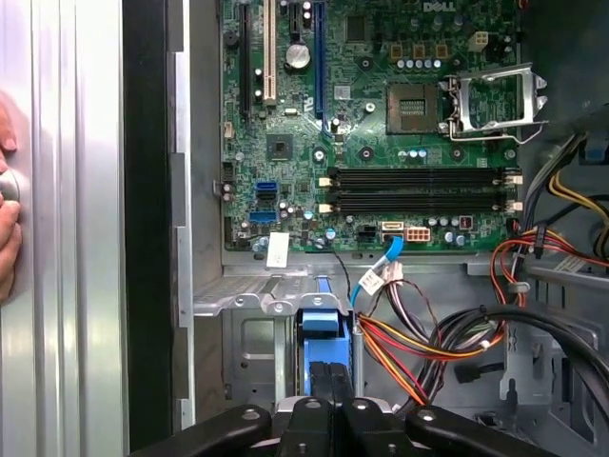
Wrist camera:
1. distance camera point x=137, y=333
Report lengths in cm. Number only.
15.9
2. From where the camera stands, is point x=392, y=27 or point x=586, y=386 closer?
point x=586, y=386
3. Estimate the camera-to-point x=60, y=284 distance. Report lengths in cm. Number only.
33.8
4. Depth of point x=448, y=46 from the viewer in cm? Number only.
30.9
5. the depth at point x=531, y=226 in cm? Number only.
29.8
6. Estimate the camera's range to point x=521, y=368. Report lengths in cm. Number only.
27.0
